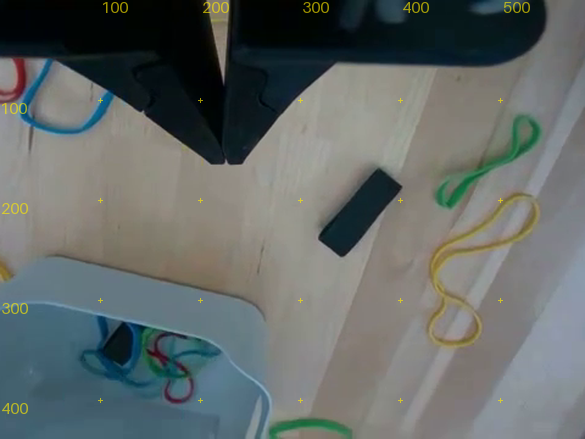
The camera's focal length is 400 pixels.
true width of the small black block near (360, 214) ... 2.1 centimeters.
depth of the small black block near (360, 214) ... 25.1 centimeters.
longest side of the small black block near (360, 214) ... 6.0 centimeters.
